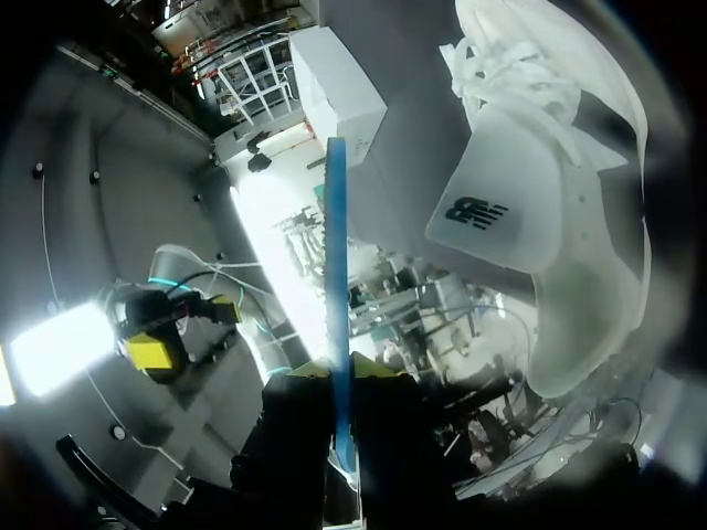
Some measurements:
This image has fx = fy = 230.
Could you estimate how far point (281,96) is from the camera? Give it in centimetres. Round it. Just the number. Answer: 372
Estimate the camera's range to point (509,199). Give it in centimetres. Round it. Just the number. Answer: 7
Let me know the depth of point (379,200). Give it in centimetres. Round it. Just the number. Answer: 76
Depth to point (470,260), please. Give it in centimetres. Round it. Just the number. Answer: 36
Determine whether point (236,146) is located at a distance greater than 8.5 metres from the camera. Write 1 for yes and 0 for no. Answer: 0
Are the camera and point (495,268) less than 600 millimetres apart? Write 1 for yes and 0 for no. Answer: 1
